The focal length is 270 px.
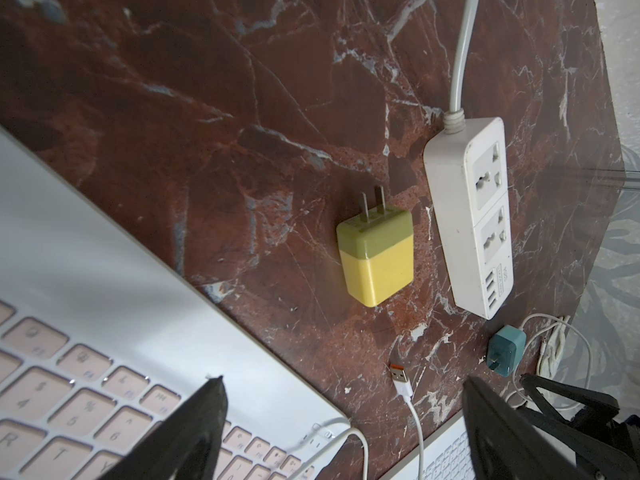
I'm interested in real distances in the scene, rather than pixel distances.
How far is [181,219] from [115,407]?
2.99 inches

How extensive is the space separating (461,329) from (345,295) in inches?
6.75

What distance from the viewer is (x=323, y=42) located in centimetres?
12.9

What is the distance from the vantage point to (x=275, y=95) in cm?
12.4

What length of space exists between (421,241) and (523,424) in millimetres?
146

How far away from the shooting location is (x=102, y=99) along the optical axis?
9.7 centimetres

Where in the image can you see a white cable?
(367, 456)

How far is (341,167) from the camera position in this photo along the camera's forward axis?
5.91 inches

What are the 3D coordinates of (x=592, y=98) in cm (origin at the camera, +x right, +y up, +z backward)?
(35.8, 17.4, -32.0)

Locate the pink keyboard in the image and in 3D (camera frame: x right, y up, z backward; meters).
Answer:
(44, 373), at (-0.096, -0.044, -0.104)

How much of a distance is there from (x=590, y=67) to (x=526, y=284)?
0.861 ft

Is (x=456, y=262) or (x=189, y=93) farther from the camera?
(x=456, y=262)

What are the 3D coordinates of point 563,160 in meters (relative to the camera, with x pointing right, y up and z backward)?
(0.312, 0.095, -0.316)

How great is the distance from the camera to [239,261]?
133mm

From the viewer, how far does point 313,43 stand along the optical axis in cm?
12.7

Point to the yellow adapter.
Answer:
(377, 258)

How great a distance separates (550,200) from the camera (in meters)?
0.32

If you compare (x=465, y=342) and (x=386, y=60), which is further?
(x=465, y=342)

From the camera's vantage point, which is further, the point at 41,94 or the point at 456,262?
the point at 456,262

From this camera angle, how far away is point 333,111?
5.50 inches
